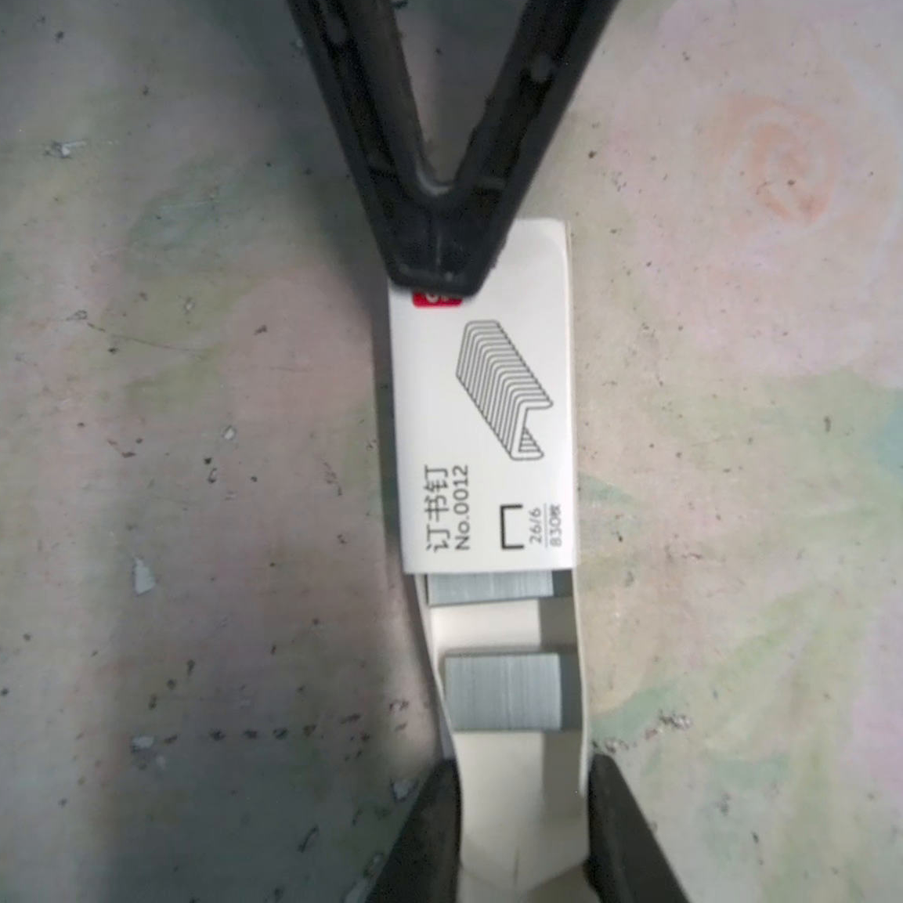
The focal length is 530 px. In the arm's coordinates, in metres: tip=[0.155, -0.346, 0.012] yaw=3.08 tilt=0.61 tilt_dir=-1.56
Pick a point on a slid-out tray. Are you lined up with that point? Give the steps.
Slid-out tray: pixel (504, 809)
Where the gripper would land, going straight down: (515, 779)
Offset right in the image ≈ -0.002 m
Offset up in the image ≈ -0.004 m
Image right, in the arm's axes = (cos(yaw), sin(yaw)) = (cos(3.08), sin(3.08)) = (-0.998, 0.062)
Image up, in the arm's axes = (-sin(yaw), cos(yaw)) = (-0.062, -0.998)
Move = offset right × image right + offset up × image up = -0.002 × (-0.998, 0.062) + (-0.004) × (-0.062, -0.998) = (0.002, 0.004) m
New position = tip + move = (0.155, -0.346) + (0.002, 0.004) = (0.157, -0.342) m
Length of the move = √(0.002² + 0.004²) = 0.004 m
Lined up (within 0.02 m)? 0.004 < 0.02, so yes
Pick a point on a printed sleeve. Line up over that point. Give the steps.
Printed sleeve: pixel (487, 451)
Where the gripper would land, going straight down: (515, 779)
Offset right in the image ≈ -0.003 m
Offset up in the image ≈ 0.053 m
Image right, in the arm's axes = (cos(yaw), sin(yaw)) = (cos(3.08), sin(3.08)) = (-0.998, 0.062)
Image up, in the arm's axes = (-sin(yaw), cos(yaw)) = (-0.062, -0.998)
Move = offset right × image right + offset up × image up = -0.003 × (-0.998, 0.062) + 0.053 × (-0.062, -0.998) = (0.000, -0.053) m
New position = tip + move = (0.155, -0.346) + (0.000, -0.053) = (0.155, -0.399) m
Length of the move = √(0.000² + (-0.053)²) = 0.053 m
Already lined up (within 0.02 m)? 0.053 ≥ 0.02, so no
